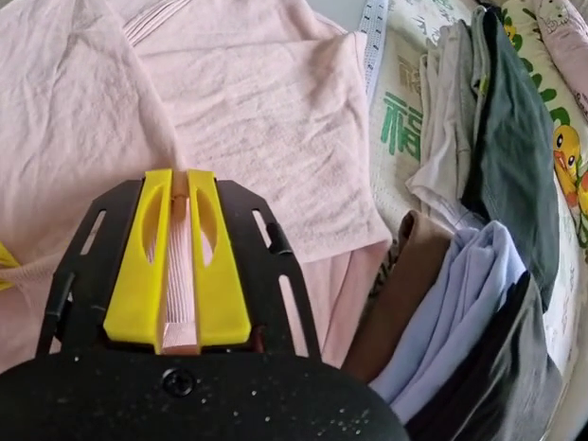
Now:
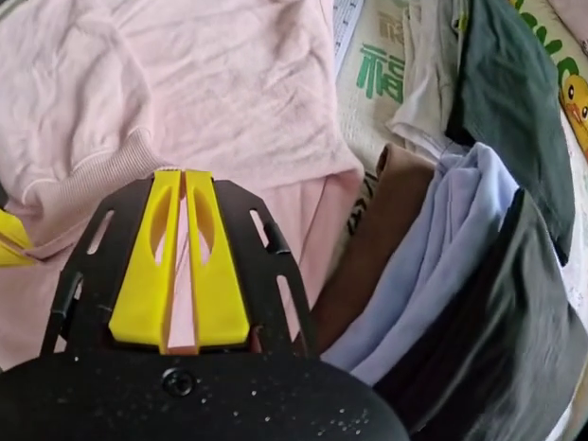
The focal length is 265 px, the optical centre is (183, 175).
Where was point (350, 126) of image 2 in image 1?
[375, 185]
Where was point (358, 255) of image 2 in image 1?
[378, 322]
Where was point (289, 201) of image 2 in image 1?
[322, 269]
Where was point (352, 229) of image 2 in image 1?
[374, 293]
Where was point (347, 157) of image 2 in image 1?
[380, 227]
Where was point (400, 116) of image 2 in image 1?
[422, 179]
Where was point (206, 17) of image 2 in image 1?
[236, 46]
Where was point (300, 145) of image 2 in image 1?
[337, 212]
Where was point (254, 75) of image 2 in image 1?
[290, 125]
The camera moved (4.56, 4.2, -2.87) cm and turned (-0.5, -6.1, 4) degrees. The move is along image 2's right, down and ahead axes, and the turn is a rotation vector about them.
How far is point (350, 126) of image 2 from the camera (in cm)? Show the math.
Same point in image 1: (375, 185)
Lens distortion: too large to triangulate
Depth ~ 22.6 cm
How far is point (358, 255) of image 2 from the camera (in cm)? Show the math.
Same point in image 1: (378, 322)
Lens distortion: too large to triangulate
Depth ~ 16.8 cm
